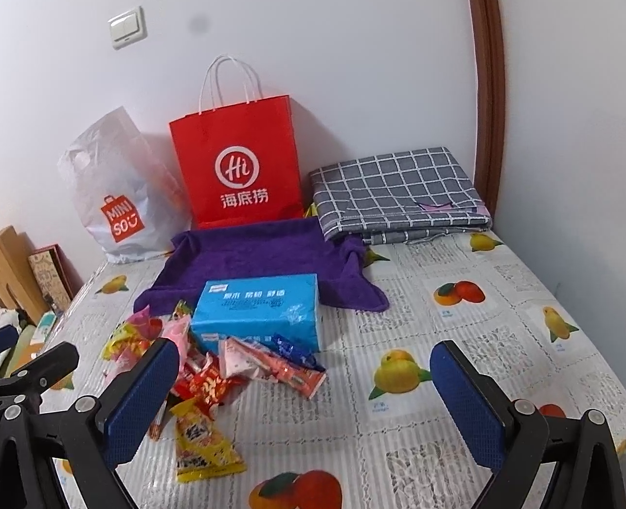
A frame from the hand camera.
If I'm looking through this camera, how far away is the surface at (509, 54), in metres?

0.449 m

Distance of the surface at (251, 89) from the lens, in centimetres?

55.7 cm

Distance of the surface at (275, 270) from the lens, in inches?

19.8 in

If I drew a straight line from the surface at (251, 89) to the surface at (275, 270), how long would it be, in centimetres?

38.3 cm

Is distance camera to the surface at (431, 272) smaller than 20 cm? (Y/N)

N

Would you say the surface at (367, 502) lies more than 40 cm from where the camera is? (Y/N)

N

